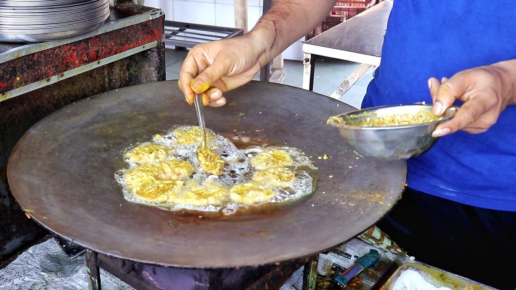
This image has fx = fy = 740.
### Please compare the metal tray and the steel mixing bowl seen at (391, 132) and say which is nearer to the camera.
The steel mixing bowl.

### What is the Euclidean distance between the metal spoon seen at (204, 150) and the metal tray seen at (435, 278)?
40.6 cm.

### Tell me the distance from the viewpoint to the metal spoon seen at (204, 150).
113.6 cm.

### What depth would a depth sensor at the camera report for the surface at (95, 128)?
115.7 cm.

